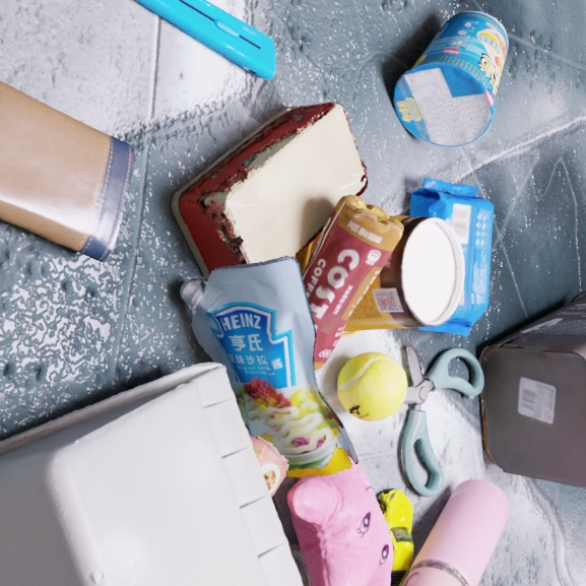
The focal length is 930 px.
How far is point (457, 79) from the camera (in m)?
0.86
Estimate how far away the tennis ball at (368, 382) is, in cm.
86.7
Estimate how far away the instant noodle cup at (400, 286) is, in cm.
82.6
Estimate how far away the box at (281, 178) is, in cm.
75.4
